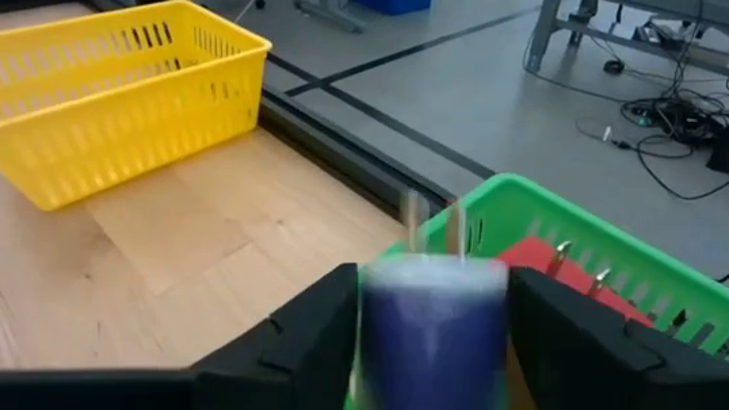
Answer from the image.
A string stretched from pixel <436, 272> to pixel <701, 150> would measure 228.2 centimetres.
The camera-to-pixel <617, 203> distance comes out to 153.5 centimetres.
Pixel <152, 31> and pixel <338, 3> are 295.8 centimetres apart.
